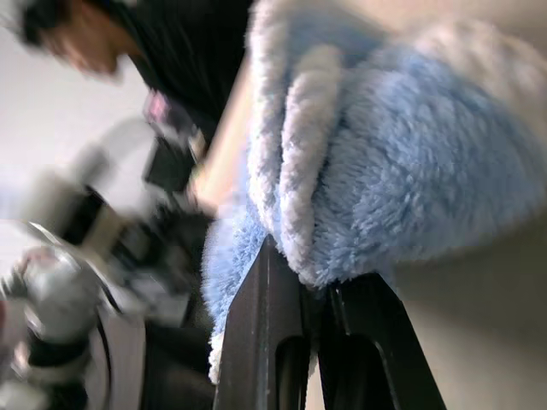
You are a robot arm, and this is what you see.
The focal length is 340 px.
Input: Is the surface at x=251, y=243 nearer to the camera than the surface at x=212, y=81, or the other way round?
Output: surface at x=251, y=243
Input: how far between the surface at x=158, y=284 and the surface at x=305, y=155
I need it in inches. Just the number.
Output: 9.0
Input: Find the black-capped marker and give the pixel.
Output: Not visible
